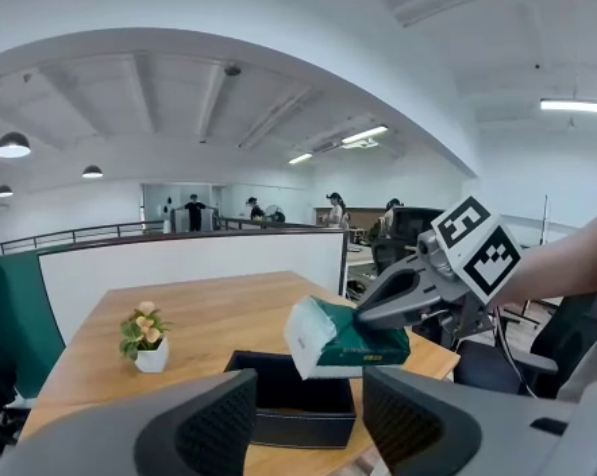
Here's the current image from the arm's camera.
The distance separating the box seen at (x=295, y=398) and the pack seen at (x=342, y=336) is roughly 0.23 m.
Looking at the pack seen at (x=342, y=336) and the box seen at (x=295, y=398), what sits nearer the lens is the pack.
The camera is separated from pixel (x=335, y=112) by 4.02 m.
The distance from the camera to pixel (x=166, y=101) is 3.59 m.
